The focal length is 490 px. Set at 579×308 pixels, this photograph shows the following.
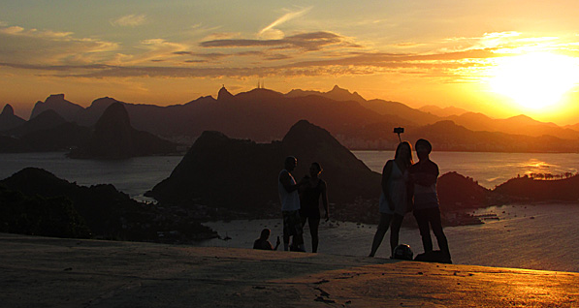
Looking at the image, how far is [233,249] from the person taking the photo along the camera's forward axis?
22.1 feet

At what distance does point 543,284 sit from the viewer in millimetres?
4435

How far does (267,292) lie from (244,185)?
231ft

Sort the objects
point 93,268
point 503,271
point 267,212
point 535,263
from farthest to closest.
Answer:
point 267,212 → point 535,263 → point 503,271 → point 93,268

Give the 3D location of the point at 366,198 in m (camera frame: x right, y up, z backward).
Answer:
(11.39, -6.57, -72.36)

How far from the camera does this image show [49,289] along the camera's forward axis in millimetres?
3570

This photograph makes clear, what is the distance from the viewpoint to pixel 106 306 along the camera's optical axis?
3171 mm

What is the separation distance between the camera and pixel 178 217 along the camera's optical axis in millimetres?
54698

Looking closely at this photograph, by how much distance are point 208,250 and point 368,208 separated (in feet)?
192

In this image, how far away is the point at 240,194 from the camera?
71.9 m

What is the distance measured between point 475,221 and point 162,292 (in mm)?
58360

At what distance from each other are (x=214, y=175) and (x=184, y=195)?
19.7 ft

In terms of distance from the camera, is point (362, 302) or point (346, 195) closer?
point (362, 302)

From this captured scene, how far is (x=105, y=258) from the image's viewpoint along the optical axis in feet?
16.7

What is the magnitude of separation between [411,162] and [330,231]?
44.7 m

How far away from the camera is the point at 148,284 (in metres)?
3.82

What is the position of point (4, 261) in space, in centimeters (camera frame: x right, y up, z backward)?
(-272, -102, -464)

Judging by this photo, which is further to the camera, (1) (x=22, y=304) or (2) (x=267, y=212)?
(2) (x=267, y=212)

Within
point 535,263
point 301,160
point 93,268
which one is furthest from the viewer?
point 301,160

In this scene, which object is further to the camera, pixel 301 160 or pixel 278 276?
pixel 301 160

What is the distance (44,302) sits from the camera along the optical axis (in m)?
3.21

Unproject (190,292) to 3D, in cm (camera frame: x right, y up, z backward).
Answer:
(-73, -102, -358)

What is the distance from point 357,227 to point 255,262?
1940 inches
